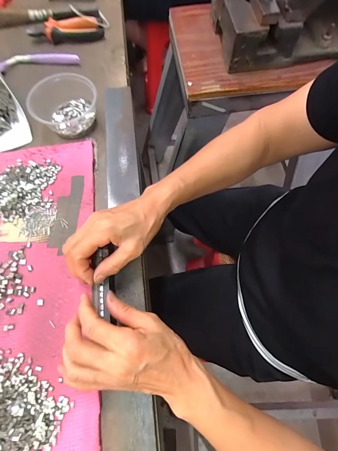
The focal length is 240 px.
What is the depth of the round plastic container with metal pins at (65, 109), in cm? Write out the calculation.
Edges: (25, 103), (96, 103)
True span ≈ 11.6 cm
Span in the image = 96 - 25 = 71 px
Depth = focal length · true span / span in the image = 240 · 11.6 / 71 = 39.2 cm
